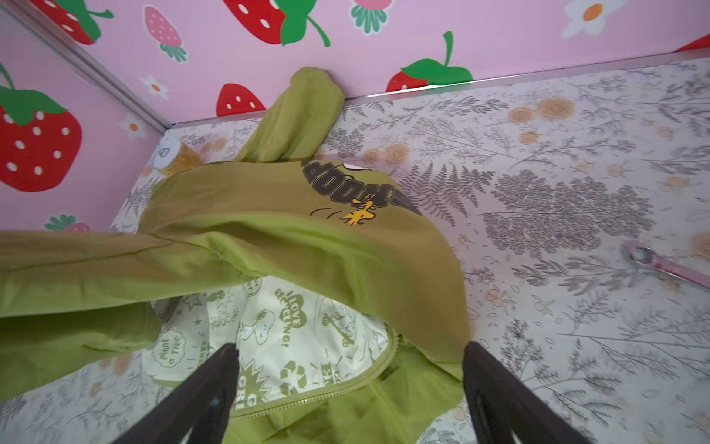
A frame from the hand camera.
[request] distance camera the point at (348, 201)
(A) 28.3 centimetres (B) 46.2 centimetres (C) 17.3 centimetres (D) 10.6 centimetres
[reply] A
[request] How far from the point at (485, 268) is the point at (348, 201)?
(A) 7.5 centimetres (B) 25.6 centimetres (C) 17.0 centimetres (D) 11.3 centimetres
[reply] C
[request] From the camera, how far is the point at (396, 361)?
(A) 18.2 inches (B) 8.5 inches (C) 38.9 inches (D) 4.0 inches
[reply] B
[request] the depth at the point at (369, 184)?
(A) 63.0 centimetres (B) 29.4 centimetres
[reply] B
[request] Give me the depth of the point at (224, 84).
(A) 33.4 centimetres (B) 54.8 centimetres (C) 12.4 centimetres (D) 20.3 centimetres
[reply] B
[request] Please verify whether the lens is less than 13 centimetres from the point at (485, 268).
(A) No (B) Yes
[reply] A
